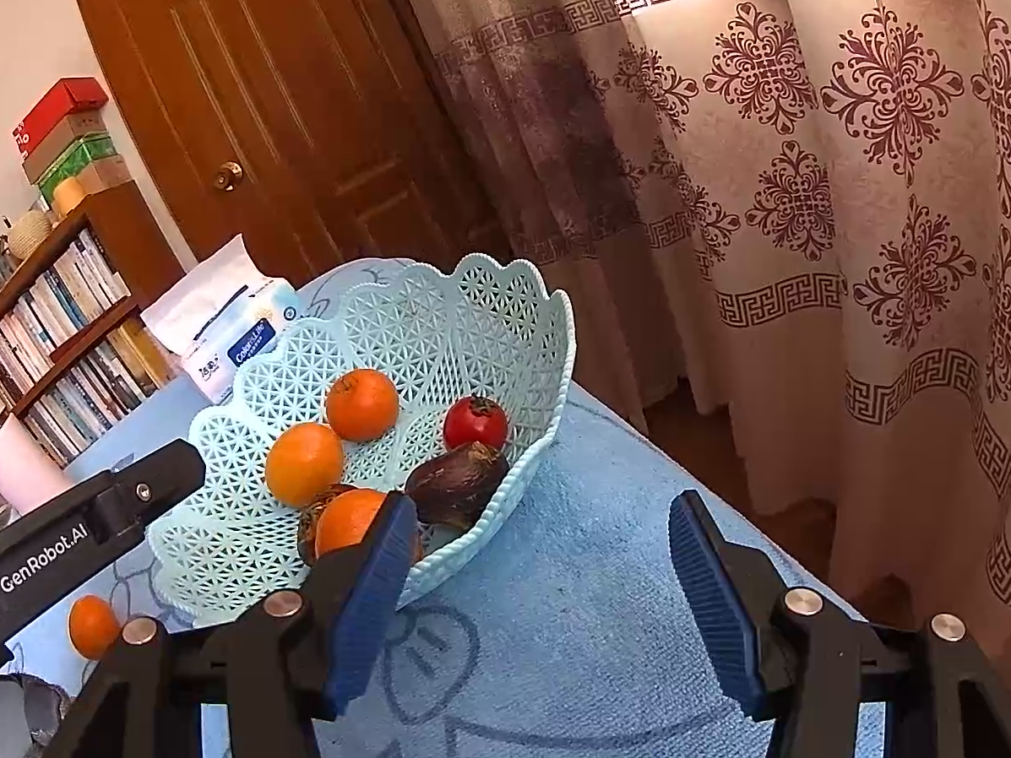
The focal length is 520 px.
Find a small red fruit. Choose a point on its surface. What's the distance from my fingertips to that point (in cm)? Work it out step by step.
Where the fingertips would meet: at (543, 514), depth ≈ 12.9 cm
Small red fruit: at (475, 417), depth ≈ 21.3 cm
Ahead = object depth − fingertip depth = 21.3 − 12.9 = 8.4 cm
Right of the fingertips ≈ -2.7 cm
Down from the fingertips ≈ -1.7 cm
Distance = √(ahead² + right² + down²) = √(8.4² + (-2.7)² + (-1.7)²) = 9.0 cm
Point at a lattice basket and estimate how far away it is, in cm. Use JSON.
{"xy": [490, 330], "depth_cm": 26.2}
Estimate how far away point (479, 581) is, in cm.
17.8
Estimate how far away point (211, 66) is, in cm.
91.7
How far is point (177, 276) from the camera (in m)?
1.089
